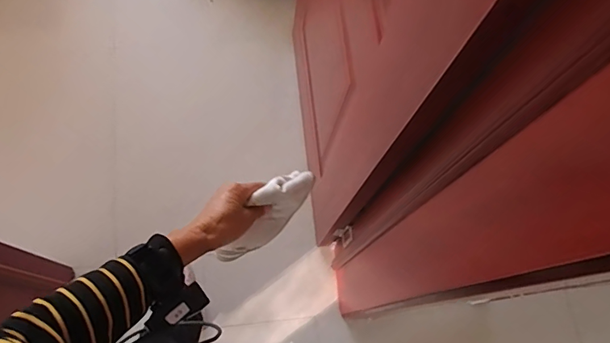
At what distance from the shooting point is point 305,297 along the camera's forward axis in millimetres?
1394

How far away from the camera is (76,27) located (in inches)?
79.88

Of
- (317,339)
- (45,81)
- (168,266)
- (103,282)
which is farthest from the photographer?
(45,81)

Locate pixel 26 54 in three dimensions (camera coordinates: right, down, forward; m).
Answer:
(-1.267, -0.533, 1.962)

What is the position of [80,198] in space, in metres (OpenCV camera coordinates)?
(-0.797, 0.095, 1.527)

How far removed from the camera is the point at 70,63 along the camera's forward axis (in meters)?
1.996

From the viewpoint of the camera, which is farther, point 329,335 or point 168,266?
point 329,335

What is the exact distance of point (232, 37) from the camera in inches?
70.05

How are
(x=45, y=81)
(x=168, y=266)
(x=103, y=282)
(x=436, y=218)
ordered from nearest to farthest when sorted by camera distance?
1. (x=103, y=282)
2. (x=168, y=266)
3. (x=436, y=218)
4. (x=45, y=81)

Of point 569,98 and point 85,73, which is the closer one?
point 569,98

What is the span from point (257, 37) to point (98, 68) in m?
0.612

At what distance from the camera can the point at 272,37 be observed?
1.780 m

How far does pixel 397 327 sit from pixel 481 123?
995 mm

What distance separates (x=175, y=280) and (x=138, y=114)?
1.326 m

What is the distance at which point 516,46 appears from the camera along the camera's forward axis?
1.472 ft

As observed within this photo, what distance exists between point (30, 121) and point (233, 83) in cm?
74.6

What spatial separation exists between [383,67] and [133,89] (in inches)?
48.40

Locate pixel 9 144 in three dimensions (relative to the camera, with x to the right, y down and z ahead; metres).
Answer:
(-1.020, -0.092, 1.470)

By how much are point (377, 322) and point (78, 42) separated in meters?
1.765

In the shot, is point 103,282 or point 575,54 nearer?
point 575,54

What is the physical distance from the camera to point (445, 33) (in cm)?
48.8

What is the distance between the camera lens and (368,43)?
30.88 inches

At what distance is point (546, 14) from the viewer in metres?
0.409
